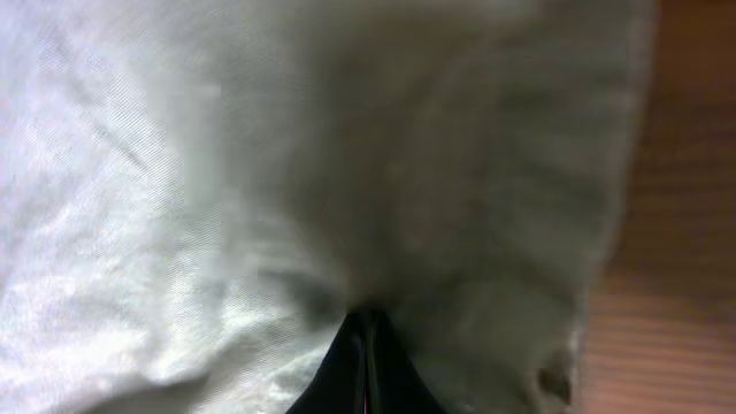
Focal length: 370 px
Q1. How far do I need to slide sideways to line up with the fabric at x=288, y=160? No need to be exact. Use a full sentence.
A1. Centering the tool tip on the fabric at x=288, y=160 calls for a sideways translation of 2 centimetres to the left.

